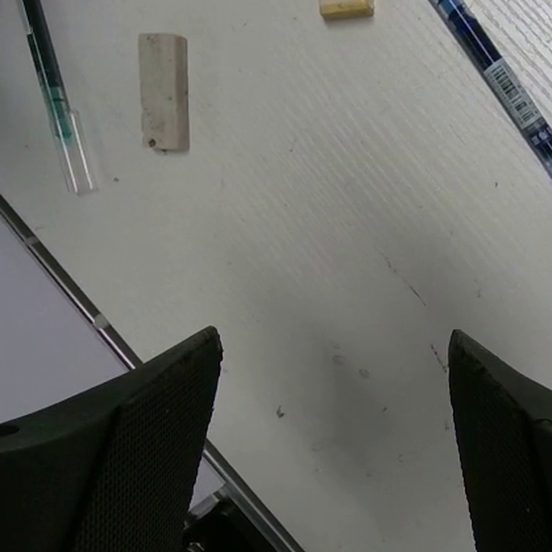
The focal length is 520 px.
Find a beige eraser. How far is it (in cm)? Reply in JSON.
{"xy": [162, 52], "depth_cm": 24.7}
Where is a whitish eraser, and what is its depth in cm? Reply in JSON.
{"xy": [352, 0], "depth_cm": 21.8}
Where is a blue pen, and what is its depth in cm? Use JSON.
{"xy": [510, 92], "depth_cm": 21.5}
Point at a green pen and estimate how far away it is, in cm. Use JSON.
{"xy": [81, 178], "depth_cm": 28.6}
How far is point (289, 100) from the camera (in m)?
0.248
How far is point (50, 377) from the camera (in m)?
0.323
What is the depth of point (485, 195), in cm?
23.5
